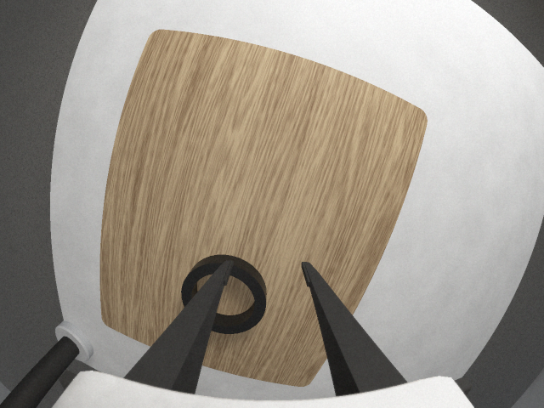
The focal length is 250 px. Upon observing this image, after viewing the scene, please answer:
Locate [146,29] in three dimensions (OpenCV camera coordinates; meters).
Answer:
(-0.160, -0.222, 0.229)

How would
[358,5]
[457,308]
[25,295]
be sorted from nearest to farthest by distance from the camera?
[358,5], [457,308], [25,295]

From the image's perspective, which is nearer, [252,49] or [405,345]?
[252,49]

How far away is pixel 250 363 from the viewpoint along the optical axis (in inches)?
12.52

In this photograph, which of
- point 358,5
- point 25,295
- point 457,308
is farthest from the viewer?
point 25,295

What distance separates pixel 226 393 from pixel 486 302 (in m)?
0.50

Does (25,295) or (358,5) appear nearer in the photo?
(358,5)

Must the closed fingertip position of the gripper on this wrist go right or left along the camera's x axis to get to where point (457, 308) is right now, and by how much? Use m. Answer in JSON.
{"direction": "right", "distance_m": 0.316}

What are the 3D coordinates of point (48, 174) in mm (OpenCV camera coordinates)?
(-1116, -146, 861)

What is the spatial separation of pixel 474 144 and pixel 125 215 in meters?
0.48

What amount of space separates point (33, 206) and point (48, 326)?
91.3cm

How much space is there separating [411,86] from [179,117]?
279 millimetres

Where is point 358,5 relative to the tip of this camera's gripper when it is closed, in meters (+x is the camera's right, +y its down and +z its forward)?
(0.111, -0.289, 0.055)

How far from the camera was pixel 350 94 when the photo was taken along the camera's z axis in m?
0.25

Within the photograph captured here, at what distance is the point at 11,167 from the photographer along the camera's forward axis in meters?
0.85

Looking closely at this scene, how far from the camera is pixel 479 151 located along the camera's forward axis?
0.26m

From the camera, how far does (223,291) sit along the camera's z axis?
0.959 ft

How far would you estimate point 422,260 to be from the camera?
28.7 cm

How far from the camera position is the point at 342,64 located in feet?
0.79

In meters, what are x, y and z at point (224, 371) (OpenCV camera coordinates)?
(-0.075, 0.267, 0.323)

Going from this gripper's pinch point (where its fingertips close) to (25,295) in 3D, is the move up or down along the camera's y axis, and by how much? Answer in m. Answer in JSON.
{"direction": "down", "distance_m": 0.600}

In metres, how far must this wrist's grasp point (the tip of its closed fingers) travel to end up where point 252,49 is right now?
0.23

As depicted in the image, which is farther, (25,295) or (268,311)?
(25,295)

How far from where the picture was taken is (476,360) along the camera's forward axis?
1110 mm

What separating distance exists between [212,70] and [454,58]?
12.75 inches

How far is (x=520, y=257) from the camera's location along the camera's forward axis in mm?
291

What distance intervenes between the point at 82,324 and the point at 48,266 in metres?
1.14
